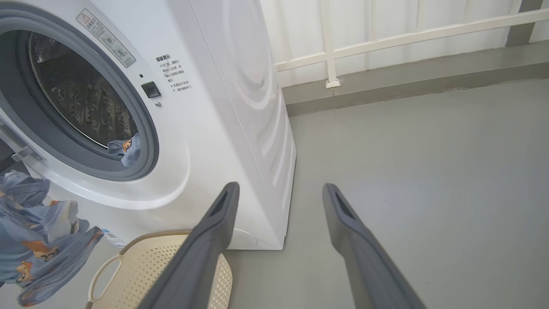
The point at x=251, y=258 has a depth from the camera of 48.5 cm.
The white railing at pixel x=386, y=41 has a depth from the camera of 79.5 cm.
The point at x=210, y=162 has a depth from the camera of 30.8 cm.
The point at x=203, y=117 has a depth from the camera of 26.4 cm.
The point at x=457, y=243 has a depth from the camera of 38.7 cm.
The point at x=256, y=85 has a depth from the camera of 39.4 cm.
